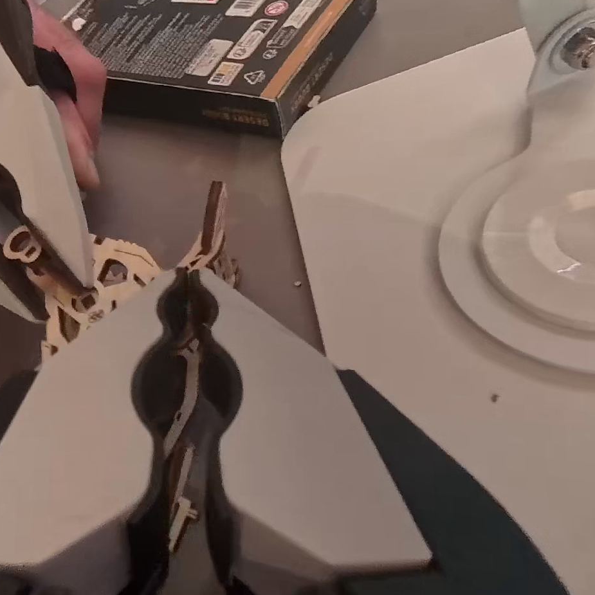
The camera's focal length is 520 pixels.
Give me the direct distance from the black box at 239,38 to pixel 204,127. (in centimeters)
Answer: ~4.3 cm
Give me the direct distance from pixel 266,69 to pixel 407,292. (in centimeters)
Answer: ~12.3 cm
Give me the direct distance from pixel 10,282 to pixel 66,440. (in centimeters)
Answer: ~9.4 cm
